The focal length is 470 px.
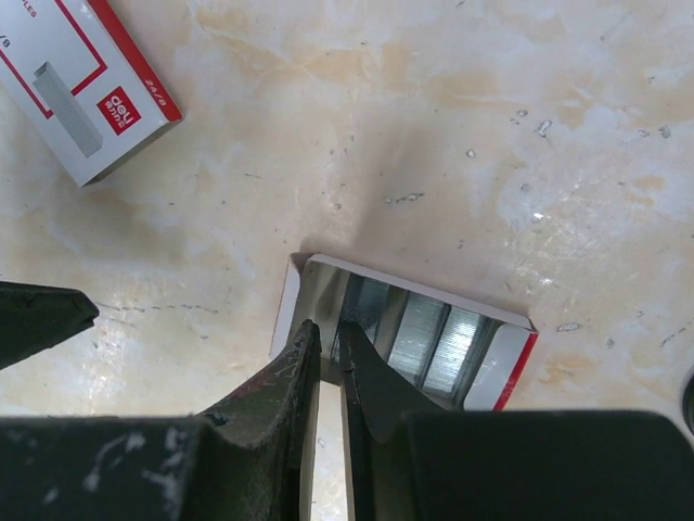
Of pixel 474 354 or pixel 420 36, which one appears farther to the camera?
pixel 474 354

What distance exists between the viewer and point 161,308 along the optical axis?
167mm

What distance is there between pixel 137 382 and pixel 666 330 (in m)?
0.183

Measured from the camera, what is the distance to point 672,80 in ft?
0.365

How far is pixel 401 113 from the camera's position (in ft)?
0.415

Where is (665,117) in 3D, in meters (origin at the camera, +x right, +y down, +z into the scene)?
(0.078, -0.035, 0.115)

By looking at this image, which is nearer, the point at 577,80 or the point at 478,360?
the point at 577,80

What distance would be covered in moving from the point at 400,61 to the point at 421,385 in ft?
0.313

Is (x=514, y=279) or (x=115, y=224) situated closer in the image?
(x=514, y=279)

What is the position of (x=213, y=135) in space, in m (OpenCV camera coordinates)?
(-0.040, -0.037, 0.139)

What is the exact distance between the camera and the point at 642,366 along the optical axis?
0.456 feet

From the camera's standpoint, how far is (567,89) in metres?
0.117

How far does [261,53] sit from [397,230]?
2.44 inches

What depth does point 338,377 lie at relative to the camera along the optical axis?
15.0 centimetres

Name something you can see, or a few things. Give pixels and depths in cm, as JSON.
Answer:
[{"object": "staples", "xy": [426, 332], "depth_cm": 14.1}, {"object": "closed red-and-white box", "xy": [63, 81], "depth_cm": 13.0}, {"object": "open tray", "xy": [286, 303], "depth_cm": 14.9}]

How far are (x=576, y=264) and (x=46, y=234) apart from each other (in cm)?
17.5

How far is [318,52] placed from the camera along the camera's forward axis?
12.5 cm

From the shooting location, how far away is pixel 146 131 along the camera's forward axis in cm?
13.1
